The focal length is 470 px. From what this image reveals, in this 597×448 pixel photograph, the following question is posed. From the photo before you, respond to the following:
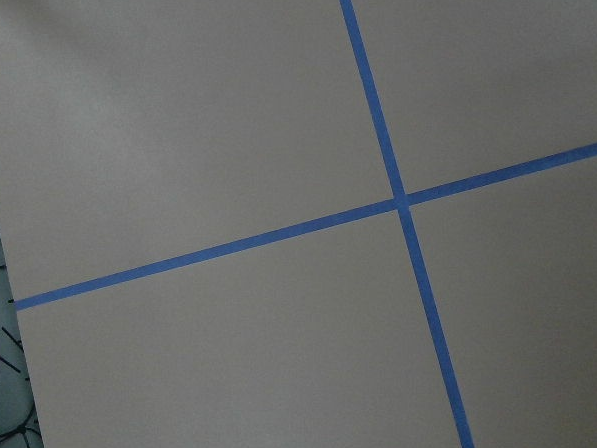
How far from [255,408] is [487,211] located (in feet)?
0.87

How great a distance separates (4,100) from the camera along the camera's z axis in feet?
1.60

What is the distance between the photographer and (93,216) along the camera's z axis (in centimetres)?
46.0

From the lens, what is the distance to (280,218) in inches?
16.52

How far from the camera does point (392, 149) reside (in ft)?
1.32

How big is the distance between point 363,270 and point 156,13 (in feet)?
1.04

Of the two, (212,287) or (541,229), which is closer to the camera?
(541,229)

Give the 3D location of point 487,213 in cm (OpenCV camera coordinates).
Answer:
(15.7, -0.9, 38.3)

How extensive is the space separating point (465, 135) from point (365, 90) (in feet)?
0.31

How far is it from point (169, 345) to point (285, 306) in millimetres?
119

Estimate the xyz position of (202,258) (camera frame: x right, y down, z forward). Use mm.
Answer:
(-89, 32, 435)

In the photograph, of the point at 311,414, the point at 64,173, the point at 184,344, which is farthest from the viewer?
the point at 64,173

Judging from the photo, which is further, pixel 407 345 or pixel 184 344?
pixel 184 344

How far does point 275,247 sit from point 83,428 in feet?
0.86

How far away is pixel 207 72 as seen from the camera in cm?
44.0

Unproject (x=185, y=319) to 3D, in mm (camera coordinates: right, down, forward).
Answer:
(-105, 89, 437)

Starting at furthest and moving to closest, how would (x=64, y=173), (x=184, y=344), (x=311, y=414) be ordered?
(x=64, y=173), (x=184, y=344), (x=311, y=414)

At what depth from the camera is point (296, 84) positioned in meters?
0.42

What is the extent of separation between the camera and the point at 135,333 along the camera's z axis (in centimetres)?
44.7

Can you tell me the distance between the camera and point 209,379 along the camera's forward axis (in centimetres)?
43.0

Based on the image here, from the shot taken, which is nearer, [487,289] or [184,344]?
[487,289]

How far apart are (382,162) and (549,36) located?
169mm

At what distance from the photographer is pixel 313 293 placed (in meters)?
0.41
